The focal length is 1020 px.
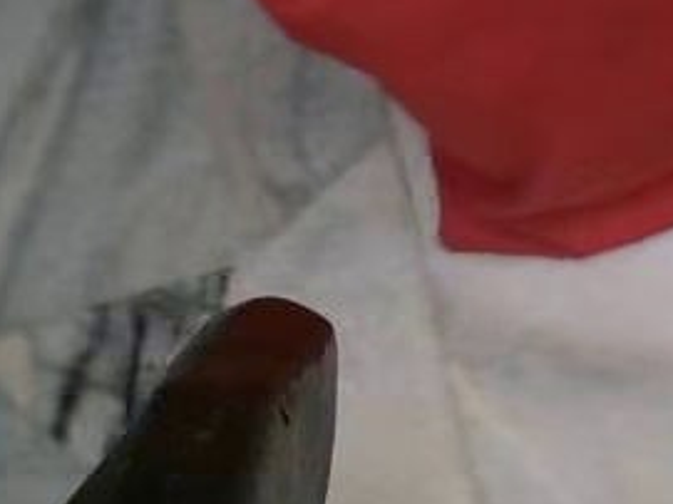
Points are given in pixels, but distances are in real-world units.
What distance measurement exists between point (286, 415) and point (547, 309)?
60.1 cm

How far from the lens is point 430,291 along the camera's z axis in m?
0.695

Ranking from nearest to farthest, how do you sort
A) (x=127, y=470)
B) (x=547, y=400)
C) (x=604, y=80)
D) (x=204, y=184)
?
(x=127, y=470)
(x=604, y=80)
(x=547, y=400)
(x=204, y=184)

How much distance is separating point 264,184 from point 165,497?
0.685 m

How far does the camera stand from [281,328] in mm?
94

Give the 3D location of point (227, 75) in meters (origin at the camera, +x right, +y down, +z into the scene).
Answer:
(-0.078, -0.128, 0.762)

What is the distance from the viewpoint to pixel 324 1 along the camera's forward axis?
1.378 feet

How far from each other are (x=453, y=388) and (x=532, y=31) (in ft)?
1.058

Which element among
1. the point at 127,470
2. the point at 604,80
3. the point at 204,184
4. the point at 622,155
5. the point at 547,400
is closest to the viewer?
the point at 127,470

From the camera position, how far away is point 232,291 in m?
0.761

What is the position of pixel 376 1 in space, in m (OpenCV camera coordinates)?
(0.017, -0.103, 0.419)

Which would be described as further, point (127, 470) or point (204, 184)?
point (204, 184)

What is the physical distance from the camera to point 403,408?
0.705 m

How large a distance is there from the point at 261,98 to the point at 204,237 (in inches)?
4.41

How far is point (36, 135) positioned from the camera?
33.25 inches

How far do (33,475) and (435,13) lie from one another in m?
0.584

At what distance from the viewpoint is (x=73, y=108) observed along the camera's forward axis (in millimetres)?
828

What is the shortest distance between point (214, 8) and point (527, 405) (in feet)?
1.216

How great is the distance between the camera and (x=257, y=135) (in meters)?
0.750

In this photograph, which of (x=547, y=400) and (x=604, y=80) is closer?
(x=604, y=80)

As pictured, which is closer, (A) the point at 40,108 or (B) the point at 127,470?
(B) the point at 127,470

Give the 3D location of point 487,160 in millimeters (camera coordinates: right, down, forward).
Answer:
(81, -49, 536)

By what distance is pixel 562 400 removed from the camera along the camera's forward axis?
65.9 cm
